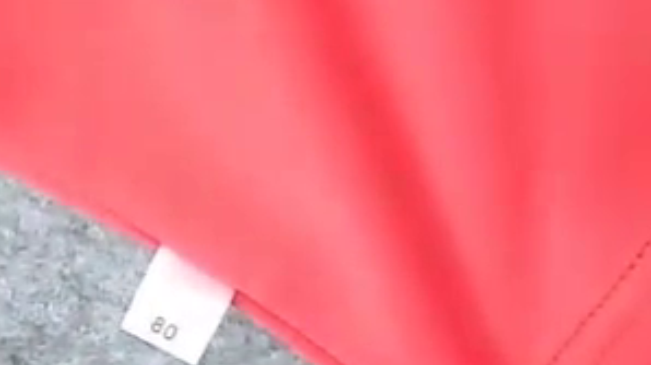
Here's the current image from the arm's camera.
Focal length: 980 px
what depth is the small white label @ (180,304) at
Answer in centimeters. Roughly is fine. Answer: 19
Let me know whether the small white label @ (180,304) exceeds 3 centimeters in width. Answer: No.
